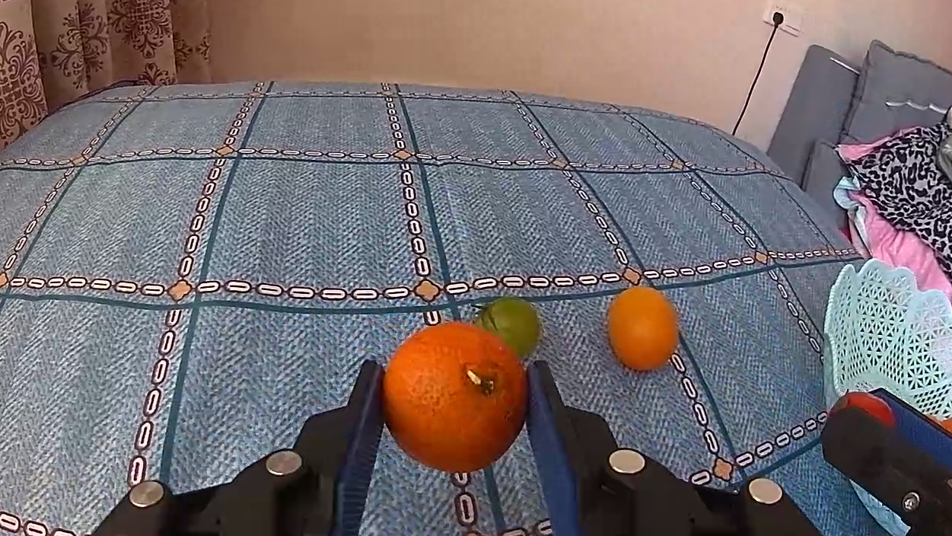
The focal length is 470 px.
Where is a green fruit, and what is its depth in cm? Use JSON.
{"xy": [514, 320], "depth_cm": 20.4}
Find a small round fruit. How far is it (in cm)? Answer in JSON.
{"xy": [454, 389], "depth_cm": 10.4}
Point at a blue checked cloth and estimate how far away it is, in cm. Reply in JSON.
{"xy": [175, 272], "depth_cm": 21.3}
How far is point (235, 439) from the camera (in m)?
0.160
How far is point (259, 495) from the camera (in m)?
0.069
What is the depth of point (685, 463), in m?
0.182
